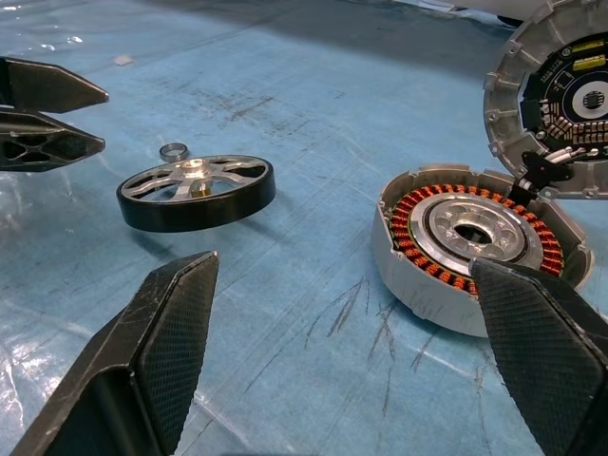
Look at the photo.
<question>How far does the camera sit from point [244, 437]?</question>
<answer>13.6 centimeters</answer>
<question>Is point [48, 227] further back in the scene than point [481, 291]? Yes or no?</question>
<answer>yes</answer>
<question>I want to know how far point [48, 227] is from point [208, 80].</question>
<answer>22.7 centimeters</answer>
